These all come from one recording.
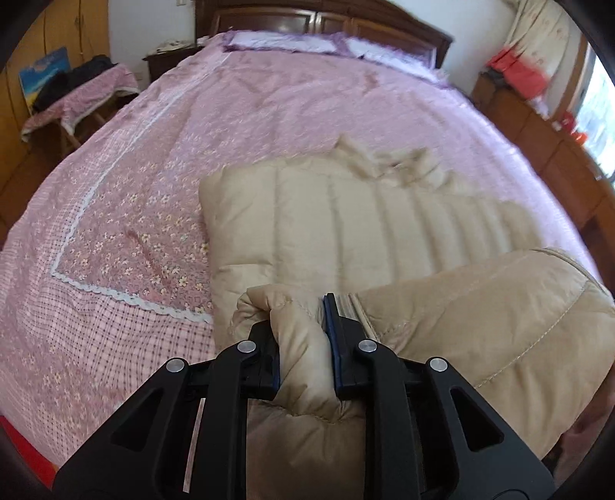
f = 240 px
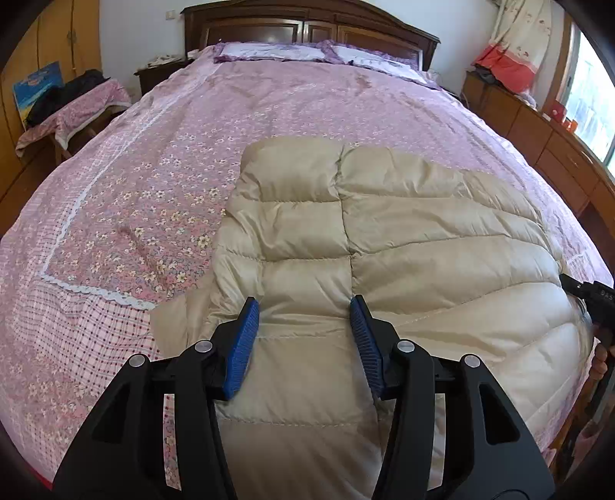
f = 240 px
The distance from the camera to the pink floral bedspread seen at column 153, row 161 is 26.5 cm.
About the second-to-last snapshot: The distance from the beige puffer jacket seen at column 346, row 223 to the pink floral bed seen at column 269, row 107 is 37.4 cm.
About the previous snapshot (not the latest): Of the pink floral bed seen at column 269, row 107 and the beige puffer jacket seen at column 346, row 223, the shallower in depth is the beige puffer jacket.
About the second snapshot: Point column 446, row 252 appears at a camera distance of 12.9 cm.
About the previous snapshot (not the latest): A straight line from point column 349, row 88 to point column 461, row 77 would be 191.3 cm long.
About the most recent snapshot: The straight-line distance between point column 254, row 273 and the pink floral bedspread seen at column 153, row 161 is 27.0 cm.
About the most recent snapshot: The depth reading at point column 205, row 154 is 28.3 cm.
